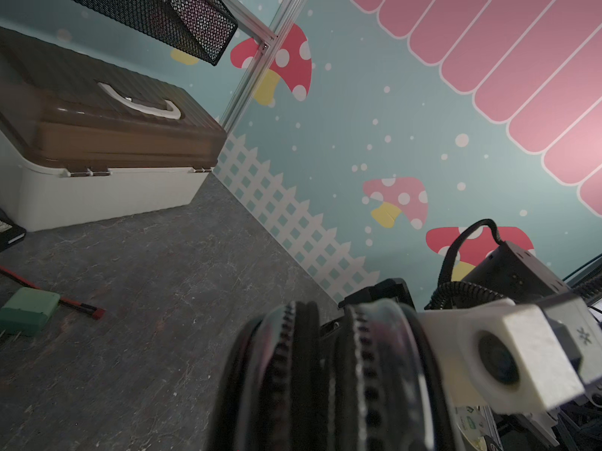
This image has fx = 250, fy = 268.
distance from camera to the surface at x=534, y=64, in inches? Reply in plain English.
The surface at x=534, y=64 is at a depth of 20.1 inches.
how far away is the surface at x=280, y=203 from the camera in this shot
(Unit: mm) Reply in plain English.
The camera is separated from the surface at x=280, y=203 by 851 millimeters.
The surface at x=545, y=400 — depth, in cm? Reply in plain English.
In camera coordinates, the surface at x=545, y=400 has a depth of 7.7 centimeters.
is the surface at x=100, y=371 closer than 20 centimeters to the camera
no
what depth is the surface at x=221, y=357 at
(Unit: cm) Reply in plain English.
The estimated depth of the surface at x=221, y=357 from the camera is 46.7 centimeters.
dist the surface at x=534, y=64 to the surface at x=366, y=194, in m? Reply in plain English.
The Euclidean distance from the surface at x=534, y=64 to the surface at x=366, y=194 measures 0.471 meters.
